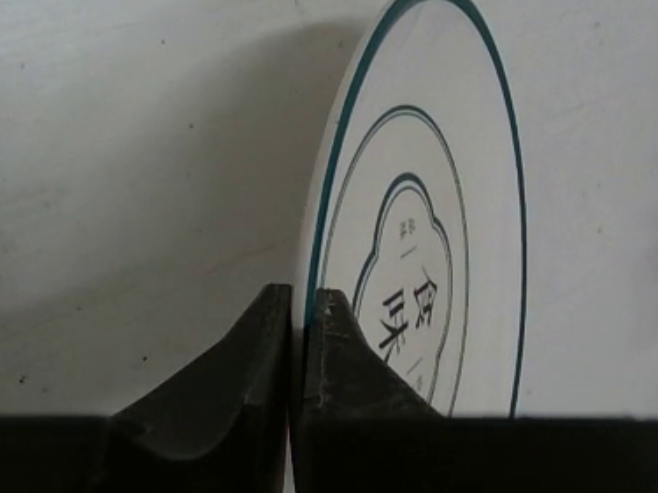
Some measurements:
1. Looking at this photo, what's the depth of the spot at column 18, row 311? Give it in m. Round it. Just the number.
0.18
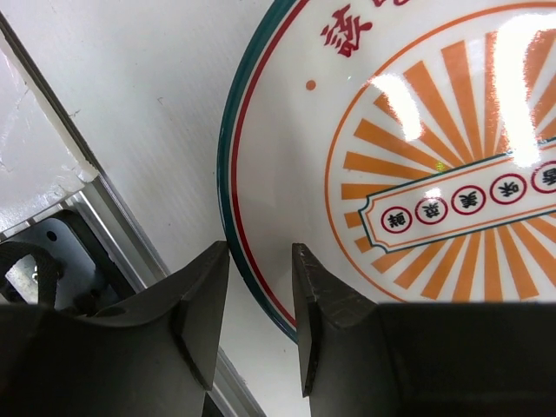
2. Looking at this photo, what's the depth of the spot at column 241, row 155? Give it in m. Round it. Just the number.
0.14
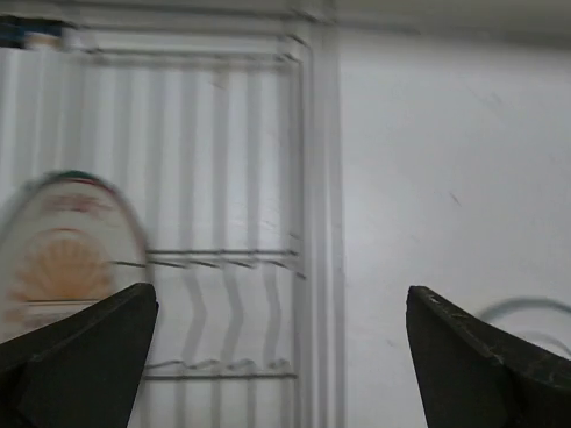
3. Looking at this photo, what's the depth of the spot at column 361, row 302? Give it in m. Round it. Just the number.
0.43
